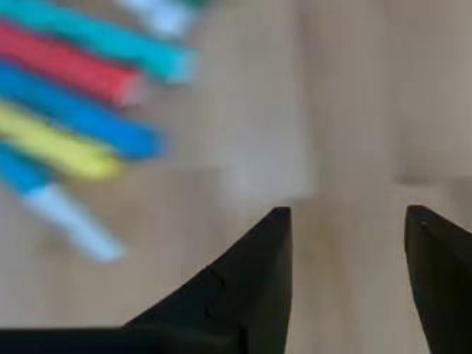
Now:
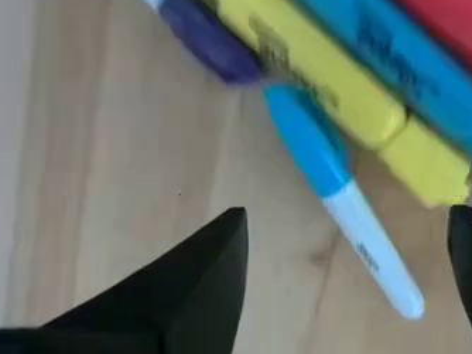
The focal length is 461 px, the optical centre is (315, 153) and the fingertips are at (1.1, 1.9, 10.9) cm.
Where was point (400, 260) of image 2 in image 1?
[97, 222]
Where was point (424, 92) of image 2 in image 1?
[65, 120]
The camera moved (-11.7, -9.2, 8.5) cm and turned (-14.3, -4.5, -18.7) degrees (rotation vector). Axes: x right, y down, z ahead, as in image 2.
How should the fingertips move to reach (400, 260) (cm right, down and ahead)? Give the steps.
Same point in image 1: (97, 222)
Lens distortion: small
With the camera's turn undone = (97, 222) rotated by (14.3, 4.5, 18.7) degrees = (145, 42)
Shift in x = 145 − 400 = -255 px
Pixels from centre = 145 − 315 = -170 px
Depth = (focal length × move right − pixels from centre × move ahead) / shift = (461 × (-11.7) − (-170) × 8.5) / (-255) = (-5393.7 − (-1445)) / (-255) = -3948.7 / (-255) = 15.5 cm
Right of the camera = (x − centre x) × depth / focal length = (400 − 315) × 15.5 / 461 = 2.9 cm
Down from the camera = (y − centre y) × depth / focal length = (260 − 153) × 15.5 / 461 = 3.6 cm
From the fingertips = (right, down, depth) − fingertips = (2.9, 3.6, 15.5) − (1.1, 1.9, 10.9) = (1.8, 1.7, 4.6) cm
Would closing now pinch that exact spot? no
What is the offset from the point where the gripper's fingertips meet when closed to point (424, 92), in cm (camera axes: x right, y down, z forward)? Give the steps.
Same point in image 1: (65, 120)
Lens distortion: small
With the camera's turn undone = (65, 120) rotated by (14.3, 4.5, 18.7) degrees = (137, -72)
Shift in x = 137 − 424 = -287 px
Pixels from centre = 137 − 315 = -178 px
Depth = (focal length × move right − pixels from centre × move ahead) / shift = (461 × (-11.7) − (-178) × 8.5) / (-287) = (-5393.7 − (-1513)) / (-287) = -3880.7 / (-287) = 13.5 cm
Right of the camera = (x − centre x) × depth / focal length = (424 − 315) × 13.5 / 461 = 3.2 cm
Down from the camera = (y − centre y) × depth / focal length = (92 − 153) × 13.5 / 461 = -1.8 cm
From the fingertips = (right, down, depth) − fingertips = (3.2, -1.8, 13.5) − (1.1, 1.9, 10.9) = (2.1, -3.7, 2.6) cm
Would closing now pinch that exact spot? no
